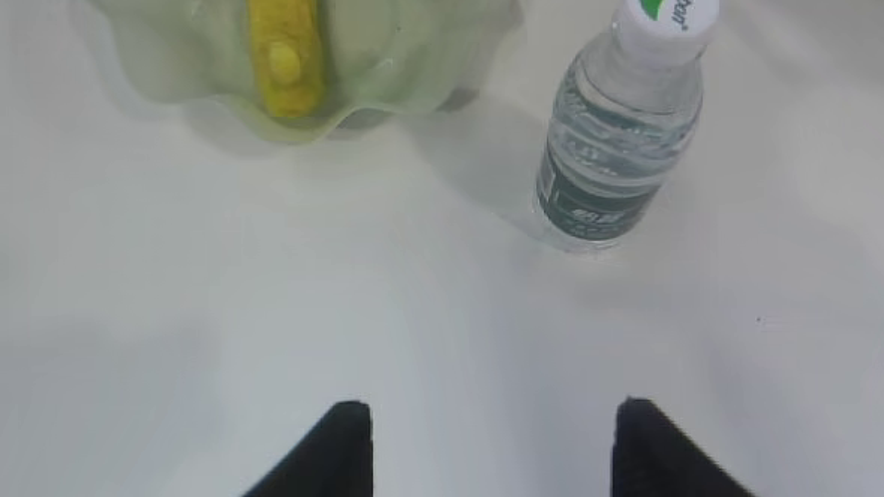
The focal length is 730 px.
Going by the hand-eye camera, the hand must shift toward the bottle seen at [627, 105] up.
Counting only the direction the gripper points, the bottle seen at [627, 105] is ahead of the jaw tips by 17 cm.
The lateral shift required before the jaws line up with the bottle seen at [627, 105] is 5 cm right.
